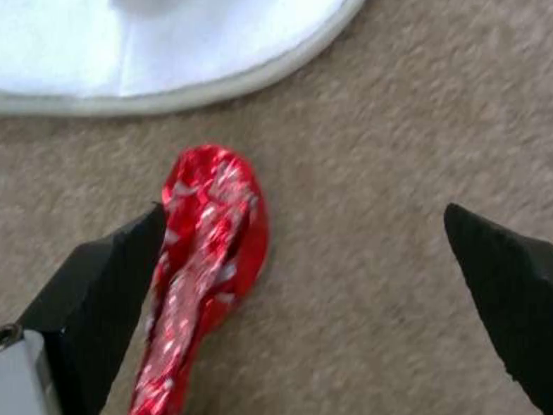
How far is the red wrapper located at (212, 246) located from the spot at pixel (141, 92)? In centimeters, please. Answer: about 9.0 cm
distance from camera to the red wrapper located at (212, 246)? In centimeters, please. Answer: about 14.2 cm
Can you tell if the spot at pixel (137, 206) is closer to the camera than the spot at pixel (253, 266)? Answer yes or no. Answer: no
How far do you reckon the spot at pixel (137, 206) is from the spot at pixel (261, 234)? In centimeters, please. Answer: about 8.2 cm
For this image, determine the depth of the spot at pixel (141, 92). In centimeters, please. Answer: about 19.0 cm
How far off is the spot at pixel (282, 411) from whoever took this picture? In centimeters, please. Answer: about 15.3 cm
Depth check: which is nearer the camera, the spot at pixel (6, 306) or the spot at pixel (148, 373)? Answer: the spot at pixel (148, 373)
